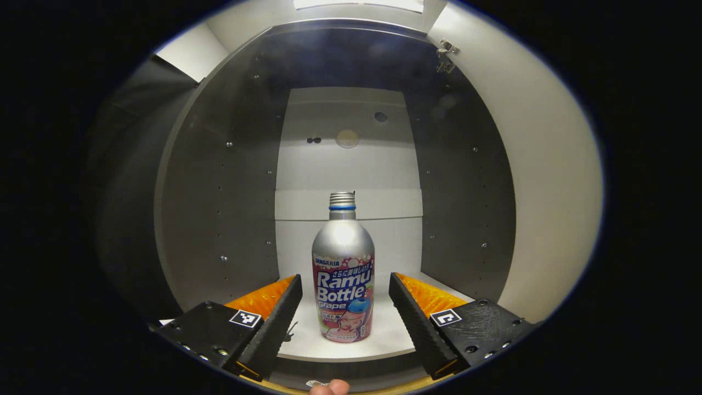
Q1. Find the depth of the surface at 449,236. A rough figure will do.
A1. 10 inches

Q2. Find the depth of the surface at 381,219. A rough figure will do.
A2. 14 inches

Q3. Find the depth of the surface at 284,311. A rough figure will do.
A3. 4 inches

Q4. Find the depth of the surface at 465,213. A rough figure will do.
A4. 9 inches

Q5. Find the depth of the surface at 309,109. A rough figure will do.
A5. 16 inches

Q6. Find the depth of the surface at 360,208. A rough figure will do.
A6. 14 inches

Q7. Depth to the surface at 270,320, please. A rough figure will do.
A7. 3 inches

Q8. Estimate, in the real 3D scene, the distance from the surface at 360,208 to the surface at 449,236. A rough figure will do.
A8. 7 inches

